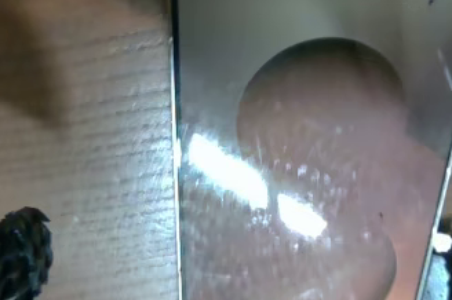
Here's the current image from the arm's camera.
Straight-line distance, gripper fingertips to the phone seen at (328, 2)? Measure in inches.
2in.
